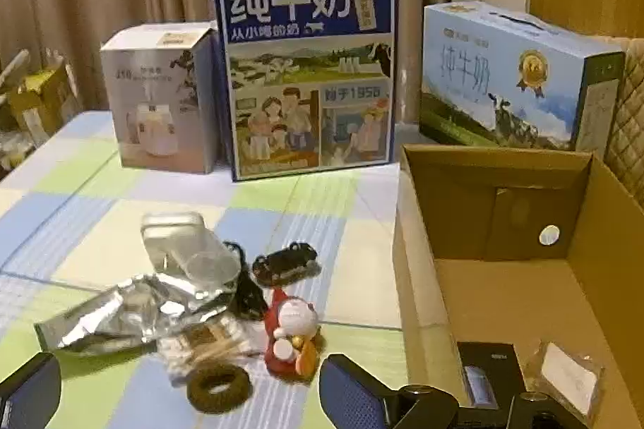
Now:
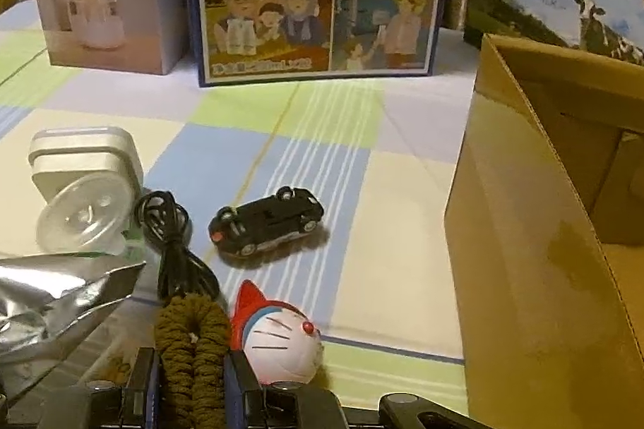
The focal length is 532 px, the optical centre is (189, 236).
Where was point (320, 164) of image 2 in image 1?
[315, 228]
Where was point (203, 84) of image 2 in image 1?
[235, 180]
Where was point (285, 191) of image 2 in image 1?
[294, 245]
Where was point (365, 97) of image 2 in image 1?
[344, 183]
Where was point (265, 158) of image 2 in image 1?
[280, 226]
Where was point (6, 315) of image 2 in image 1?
[166, 299]
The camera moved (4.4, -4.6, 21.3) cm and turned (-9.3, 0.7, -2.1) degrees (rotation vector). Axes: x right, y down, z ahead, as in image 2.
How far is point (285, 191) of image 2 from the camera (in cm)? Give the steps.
Match in image 1: (294, 245)
Lens distortion: small
Corrected for the turn = (294, 245) rotated by (9.3, -0.7, 2.1) degrees = (289, 162)
Shift in y = 162 − 191 = -29 px
Pixels from centre = 162 − 236 = -74 px
Depth = (focal length × move down − pixels from centre × move ahead) ÷ shift = (532 × (-4.6) − (-74) × 21.3) ÷ (-29) = (-2447.2 − (-1576.2)) ÷ (-29) = -871 ÷ (-29) = 30.0 cm
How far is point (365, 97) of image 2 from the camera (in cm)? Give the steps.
Match in image 1: (344, 183)
Lens distortion: too large to triangulate
Estimated depth ≈ 42.3 cm
